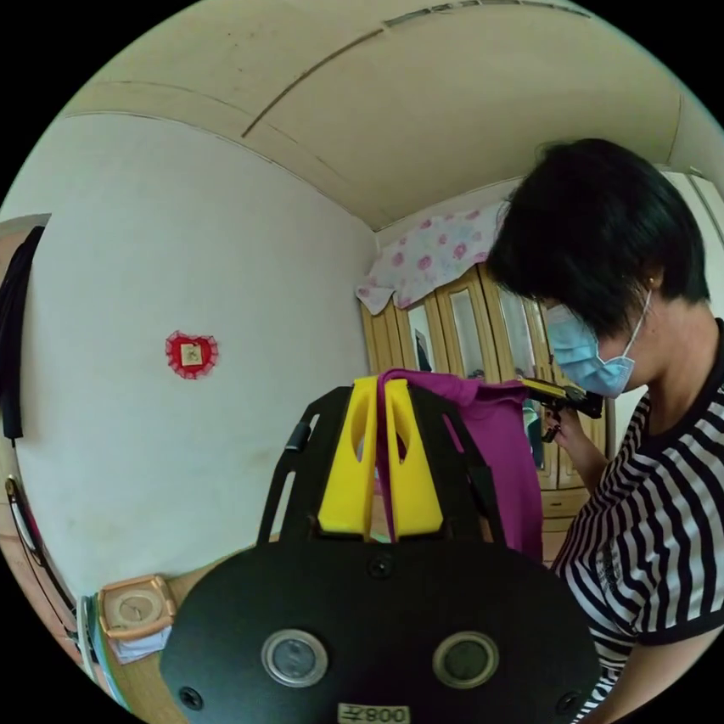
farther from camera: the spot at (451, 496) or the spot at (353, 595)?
I'd go with the spot at (451, 496).
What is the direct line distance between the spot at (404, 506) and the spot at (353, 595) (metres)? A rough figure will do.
Looks like 0.03 meters.
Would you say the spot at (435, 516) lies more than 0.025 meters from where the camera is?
yes
